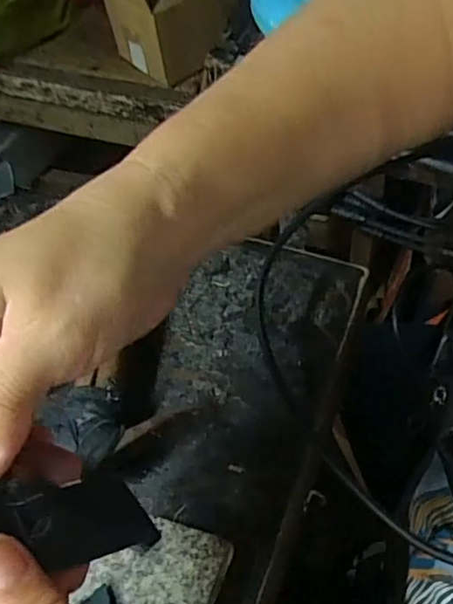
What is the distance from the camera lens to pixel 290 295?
0.378 m

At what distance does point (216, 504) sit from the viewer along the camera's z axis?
0.981ft

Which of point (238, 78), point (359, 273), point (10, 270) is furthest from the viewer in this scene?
point (359, 273)

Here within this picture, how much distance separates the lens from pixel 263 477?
12.02 inches

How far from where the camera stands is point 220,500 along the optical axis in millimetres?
300

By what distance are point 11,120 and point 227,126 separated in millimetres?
1027

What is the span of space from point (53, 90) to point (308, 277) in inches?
33.12

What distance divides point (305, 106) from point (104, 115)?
87.5 centimetres

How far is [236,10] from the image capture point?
130.3 centimetres

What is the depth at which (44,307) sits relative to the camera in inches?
7.13

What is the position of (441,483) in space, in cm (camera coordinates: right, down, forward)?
(14.3, 12.2, 35.9)

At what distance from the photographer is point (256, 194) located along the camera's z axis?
24.8cm

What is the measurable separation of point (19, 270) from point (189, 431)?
0.170m

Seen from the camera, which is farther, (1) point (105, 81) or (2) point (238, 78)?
(1) point (105, 81)

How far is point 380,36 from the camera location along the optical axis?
0.260m

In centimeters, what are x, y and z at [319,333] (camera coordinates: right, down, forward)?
(5.8, 2.3, 36.0)

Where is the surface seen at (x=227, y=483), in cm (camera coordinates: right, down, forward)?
(0.1, 10.1, 30.7)

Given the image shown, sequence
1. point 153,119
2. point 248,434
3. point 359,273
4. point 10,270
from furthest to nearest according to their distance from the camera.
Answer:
point 153,119 > point 359,273 > point 248,434 > point 10,270

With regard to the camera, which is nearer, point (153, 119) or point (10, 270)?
point (10, 270)

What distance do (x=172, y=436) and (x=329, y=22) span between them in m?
0.212

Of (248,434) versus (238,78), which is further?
(248,434)

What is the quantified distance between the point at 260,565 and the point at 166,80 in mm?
859

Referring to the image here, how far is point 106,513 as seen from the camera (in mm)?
211
